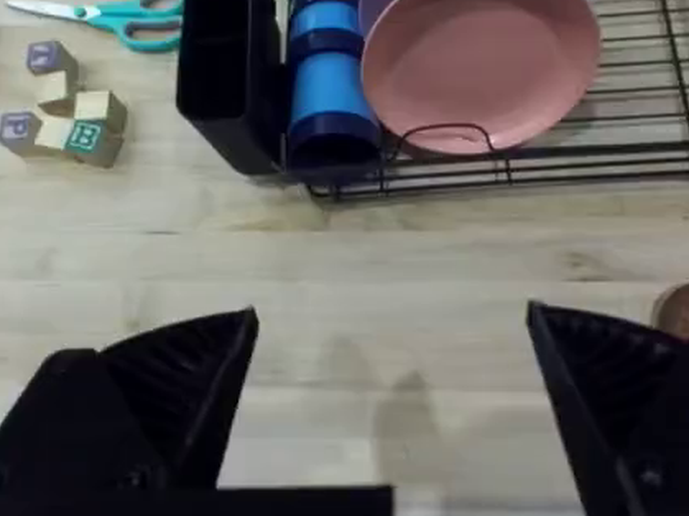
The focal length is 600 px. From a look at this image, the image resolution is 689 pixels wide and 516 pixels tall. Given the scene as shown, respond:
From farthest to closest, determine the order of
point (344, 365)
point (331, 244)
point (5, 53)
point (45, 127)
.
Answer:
1. point (5, 53)
2. point (45, 127)
3. point (331, 244)
4. point (344, 365)

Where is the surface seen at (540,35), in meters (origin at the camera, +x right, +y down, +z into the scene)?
(0.144, -0.164, 0.436)

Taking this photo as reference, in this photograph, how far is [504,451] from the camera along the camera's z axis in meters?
0.455

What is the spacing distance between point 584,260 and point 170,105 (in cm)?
40.9

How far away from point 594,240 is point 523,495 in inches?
8.46

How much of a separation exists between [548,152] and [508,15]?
13.2cm

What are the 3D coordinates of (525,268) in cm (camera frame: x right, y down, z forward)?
(15.2, 0.9, 49.6)

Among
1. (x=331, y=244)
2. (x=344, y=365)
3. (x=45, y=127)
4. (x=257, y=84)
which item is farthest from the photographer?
(x=45, y=127)

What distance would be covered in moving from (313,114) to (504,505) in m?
0.329

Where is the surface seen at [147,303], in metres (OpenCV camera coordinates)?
(-0.169, 0.039, 0.531)

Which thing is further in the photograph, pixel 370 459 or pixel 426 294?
pixel 426 294

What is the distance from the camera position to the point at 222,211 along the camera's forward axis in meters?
0.550

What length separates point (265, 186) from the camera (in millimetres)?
552

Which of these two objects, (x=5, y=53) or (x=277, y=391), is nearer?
(x=277, y=391)

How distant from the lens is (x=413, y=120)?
494 mm

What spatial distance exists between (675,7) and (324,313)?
1.457 feet

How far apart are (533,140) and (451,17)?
6.20 inches

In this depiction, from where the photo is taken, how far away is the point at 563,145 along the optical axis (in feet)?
1.734

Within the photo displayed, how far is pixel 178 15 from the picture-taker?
61.7 cm

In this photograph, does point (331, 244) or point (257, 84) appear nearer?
point (257, 84)

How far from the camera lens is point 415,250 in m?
0.514

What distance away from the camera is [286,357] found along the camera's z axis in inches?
19.69

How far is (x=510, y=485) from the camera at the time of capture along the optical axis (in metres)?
0.447
